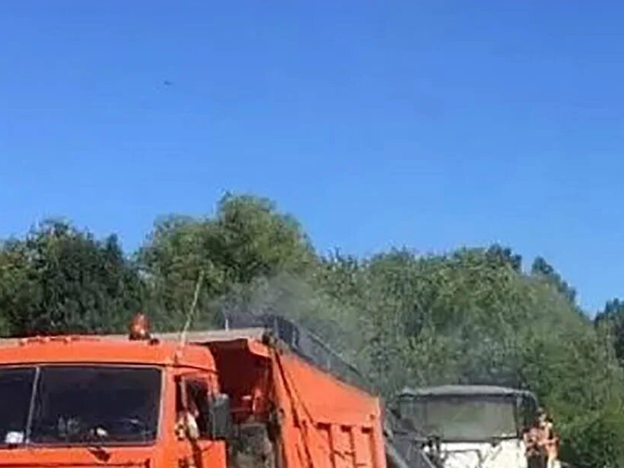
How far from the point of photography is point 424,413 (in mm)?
28671

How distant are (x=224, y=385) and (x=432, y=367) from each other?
5186 cm

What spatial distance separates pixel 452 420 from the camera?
28513 millimetres

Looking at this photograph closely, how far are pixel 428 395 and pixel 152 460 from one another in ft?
53.1

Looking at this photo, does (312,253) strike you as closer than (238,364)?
No

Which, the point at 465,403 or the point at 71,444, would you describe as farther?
the point at 465,403

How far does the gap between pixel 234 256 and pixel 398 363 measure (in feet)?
46.3

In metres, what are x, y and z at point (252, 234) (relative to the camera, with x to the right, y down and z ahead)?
(-2.71, 0.04, 73.08)

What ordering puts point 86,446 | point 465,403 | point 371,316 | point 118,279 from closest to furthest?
point 86,446, point 465,403, point 118,279, point 371,316

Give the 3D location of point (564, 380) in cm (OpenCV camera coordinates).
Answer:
(1224, 710, 7803)

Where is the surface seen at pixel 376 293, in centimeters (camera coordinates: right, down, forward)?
(312, 291, 7817)

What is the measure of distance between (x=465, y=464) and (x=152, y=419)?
1537cm

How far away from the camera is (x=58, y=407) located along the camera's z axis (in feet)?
43.7

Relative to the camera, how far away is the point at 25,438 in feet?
43.2

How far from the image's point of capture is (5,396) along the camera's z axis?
13.5 m

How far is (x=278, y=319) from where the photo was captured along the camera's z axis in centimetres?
1679

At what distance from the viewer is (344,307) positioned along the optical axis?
69068 mm

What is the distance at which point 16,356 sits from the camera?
542 inches

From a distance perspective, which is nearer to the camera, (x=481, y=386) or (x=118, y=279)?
(x=481, y=386)

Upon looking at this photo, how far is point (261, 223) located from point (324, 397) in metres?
55.7

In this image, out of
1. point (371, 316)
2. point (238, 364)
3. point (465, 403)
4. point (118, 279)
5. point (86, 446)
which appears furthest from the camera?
point (371, 316)

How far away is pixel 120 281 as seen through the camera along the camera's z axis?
58.0m

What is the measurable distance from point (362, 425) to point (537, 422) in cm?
1069
